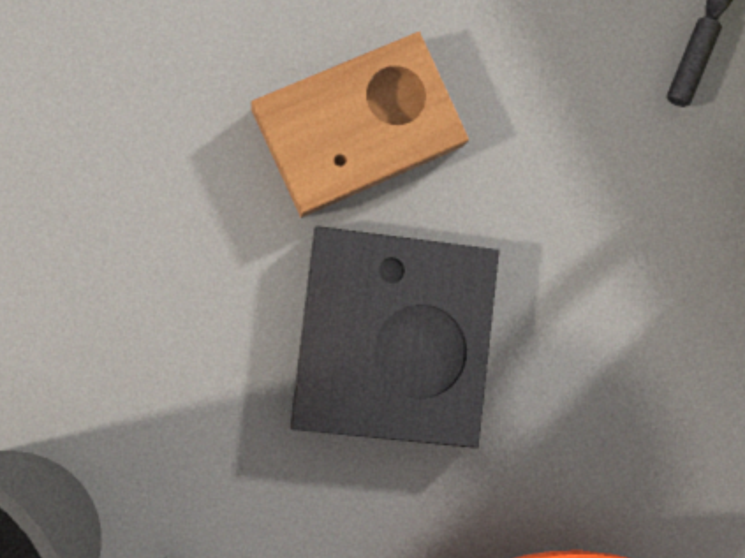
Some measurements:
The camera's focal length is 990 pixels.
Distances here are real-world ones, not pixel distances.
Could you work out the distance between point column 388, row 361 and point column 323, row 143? 7.6 centimetres
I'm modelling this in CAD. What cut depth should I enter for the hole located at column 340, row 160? 0.6 centimetres
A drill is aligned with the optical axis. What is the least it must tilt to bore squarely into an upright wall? 83 deg
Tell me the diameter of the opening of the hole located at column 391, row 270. 0.9 centimetres
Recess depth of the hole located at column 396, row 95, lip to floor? 0.8 centimetres
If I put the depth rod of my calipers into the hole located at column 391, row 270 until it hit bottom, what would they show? 0.8 centimetres
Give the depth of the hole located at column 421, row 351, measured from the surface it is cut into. 0.5 centimetres
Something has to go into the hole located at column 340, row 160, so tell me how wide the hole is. 0.4 centimetres
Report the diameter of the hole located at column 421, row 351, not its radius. 3.2 centimetres
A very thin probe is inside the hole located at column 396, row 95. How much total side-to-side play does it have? 2.0 centimetres
